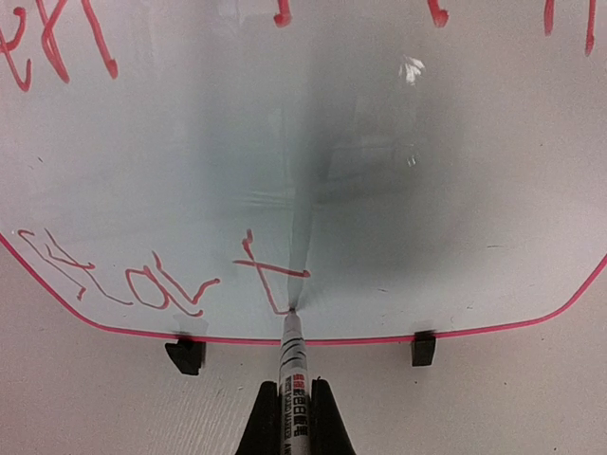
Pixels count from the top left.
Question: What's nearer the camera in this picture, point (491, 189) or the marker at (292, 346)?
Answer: Point (491, 189) is the nearer one.

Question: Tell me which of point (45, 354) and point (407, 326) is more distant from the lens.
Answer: Point (45, 354).

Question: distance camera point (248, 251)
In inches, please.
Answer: It's about 5.1 in away.

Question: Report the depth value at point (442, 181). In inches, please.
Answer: That's 3.9 in.

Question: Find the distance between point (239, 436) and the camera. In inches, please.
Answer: About 7.7 in from the camera.

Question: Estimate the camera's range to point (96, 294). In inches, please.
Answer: Roughly 6.7 in from the viewpoint.

